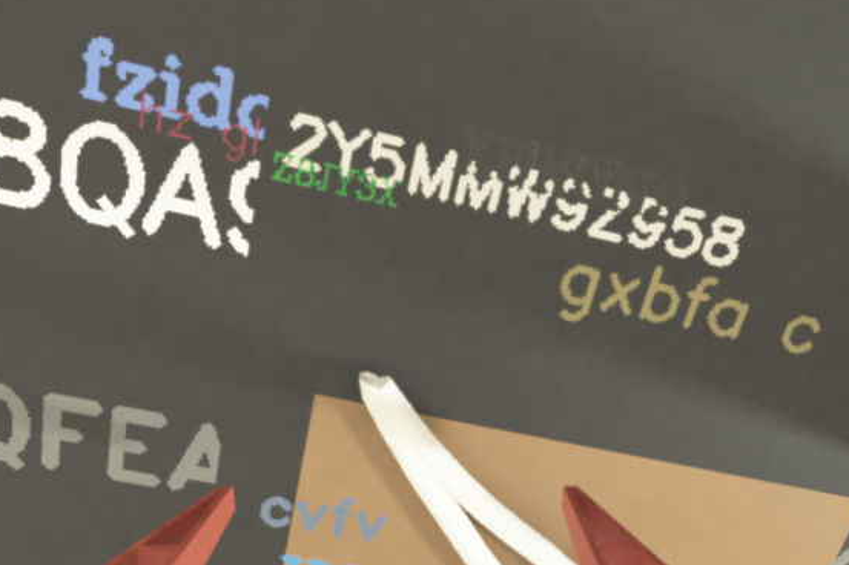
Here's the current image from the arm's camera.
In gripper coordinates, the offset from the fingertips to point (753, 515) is 3.6 inches to the right, 0.7 inches down and 0.7 inches forward.
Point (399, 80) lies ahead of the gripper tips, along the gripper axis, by 0.4 inches.
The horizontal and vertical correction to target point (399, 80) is 0.1 inches to the right and 3.5 inches up.
